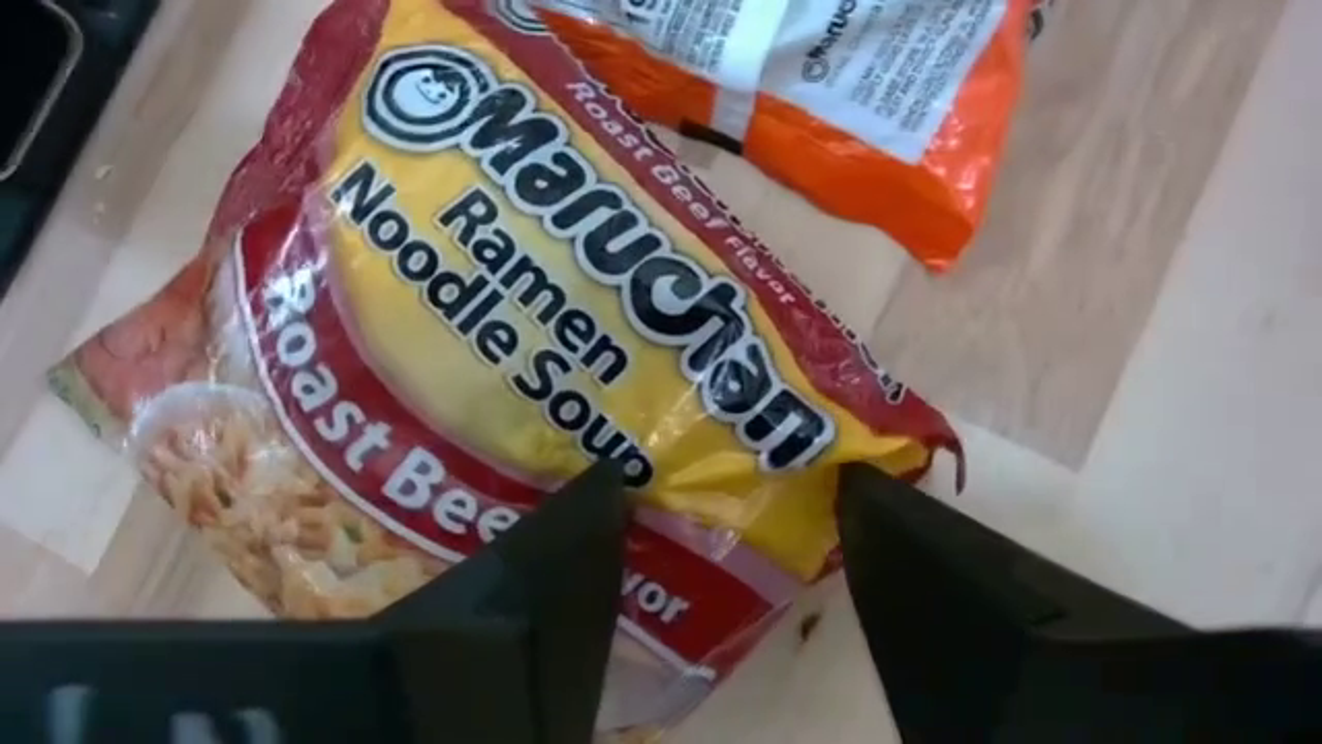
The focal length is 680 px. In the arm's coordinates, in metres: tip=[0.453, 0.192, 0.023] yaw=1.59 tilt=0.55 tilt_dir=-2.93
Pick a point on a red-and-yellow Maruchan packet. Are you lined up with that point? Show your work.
Red-and-yellow Maruchan packet: pixel (560, 352)
Where the gripper would land: (735, 493)
Gap right in the image ≈ -0.023 m
Gap up in the image ≈ 0.018 m
Image right, in the arm's axes = (cos(yaw), sin(yaw)) = (cos(1.59), sin(1.59)) = (-0.019, 1.000)
Image up, in the arm's axes = (-sin(yaw), cos(yaw)) = (-1.000, -0.019)
Move = gap right * image right + gap up * image up = -0.023 * (-0.019, 1.000) + 0.018 * (-1.000, -0.019) = (-0.018, -0.023) m
Goal = tip + move = (0.453, 0.192) + (-0.018, -0.023) = (0.435, 0.169) m
Distance to move = sqrt((-0.018)^2 + (-0.023)^2) = 0.029 m
Lined up (within 0.02 m)? 0.029 >= 0.02, so no
